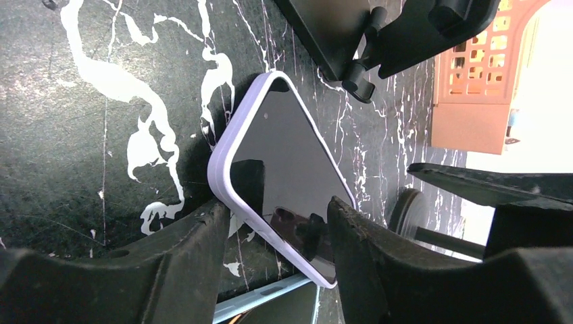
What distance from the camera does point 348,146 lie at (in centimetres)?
24.4

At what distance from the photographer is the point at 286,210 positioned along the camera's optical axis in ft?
0.54

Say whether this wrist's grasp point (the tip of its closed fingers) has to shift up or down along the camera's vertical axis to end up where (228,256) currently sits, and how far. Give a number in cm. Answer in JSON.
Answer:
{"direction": "down", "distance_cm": 3.3}

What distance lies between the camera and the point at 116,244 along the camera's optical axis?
0.373ft

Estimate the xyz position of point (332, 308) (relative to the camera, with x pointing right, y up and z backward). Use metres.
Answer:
(0.049, -0.136, -0.274)

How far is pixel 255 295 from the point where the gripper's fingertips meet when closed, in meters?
0.07

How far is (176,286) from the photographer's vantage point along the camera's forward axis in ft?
0.25

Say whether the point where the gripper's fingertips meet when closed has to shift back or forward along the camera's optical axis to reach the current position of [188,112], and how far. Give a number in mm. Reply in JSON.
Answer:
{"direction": "back", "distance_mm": 21}

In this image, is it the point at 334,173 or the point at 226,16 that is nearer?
the point at 226,16

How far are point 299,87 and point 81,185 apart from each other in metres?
0.13

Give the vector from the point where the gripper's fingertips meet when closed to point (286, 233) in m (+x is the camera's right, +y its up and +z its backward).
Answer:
(0.006, -0.021, -0.017)

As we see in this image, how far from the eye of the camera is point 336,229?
123 mm

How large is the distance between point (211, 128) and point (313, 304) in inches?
6.43

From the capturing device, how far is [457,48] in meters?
0.37

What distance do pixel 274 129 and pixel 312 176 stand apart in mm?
52

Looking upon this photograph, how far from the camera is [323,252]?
20.6 centimetres

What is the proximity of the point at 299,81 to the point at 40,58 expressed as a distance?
0.13 metres

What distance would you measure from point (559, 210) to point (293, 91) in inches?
5.89

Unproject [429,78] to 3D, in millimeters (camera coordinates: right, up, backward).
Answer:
(195, 114, -382)

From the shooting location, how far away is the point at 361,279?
8.7cm

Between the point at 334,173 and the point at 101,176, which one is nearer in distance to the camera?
the point at 101,176

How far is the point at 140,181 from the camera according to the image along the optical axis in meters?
0.12

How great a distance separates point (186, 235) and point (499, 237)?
19.3 centimetres

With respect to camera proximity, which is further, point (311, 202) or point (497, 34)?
point (497, 34)

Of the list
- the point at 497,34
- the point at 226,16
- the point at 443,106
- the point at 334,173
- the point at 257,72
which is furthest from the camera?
the point at 443,106

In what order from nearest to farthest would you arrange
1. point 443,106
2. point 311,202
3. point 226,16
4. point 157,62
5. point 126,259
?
point 126,259, point 157,62, point 226,16, point 311,202, point 443,106

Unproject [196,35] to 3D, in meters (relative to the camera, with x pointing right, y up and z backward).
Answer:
(-0.037, 0.056, -0.125)
